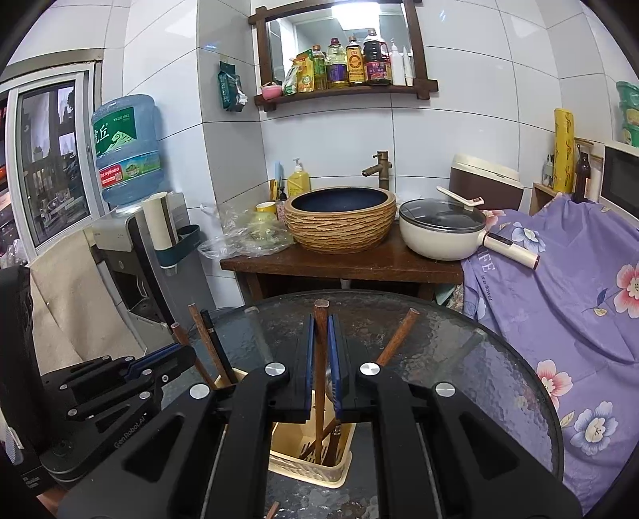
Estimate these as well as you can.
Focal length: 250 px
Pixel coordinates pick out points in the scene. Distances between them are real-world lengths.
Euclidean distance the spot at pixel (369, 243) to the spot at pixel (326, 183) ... 17.7in.
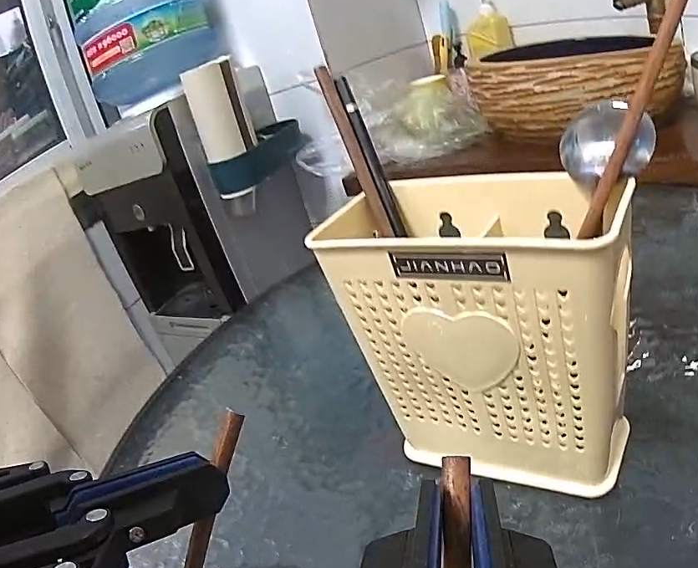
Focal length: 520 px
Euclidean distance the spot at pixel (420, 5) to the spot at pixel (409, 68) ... 7.4in.
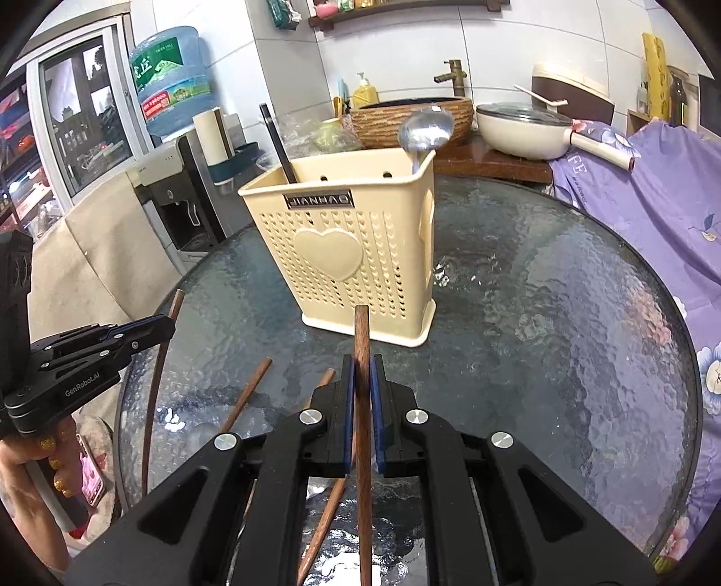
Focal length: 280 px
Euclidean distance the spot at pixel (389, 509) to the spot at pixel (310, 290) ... 7.7in.
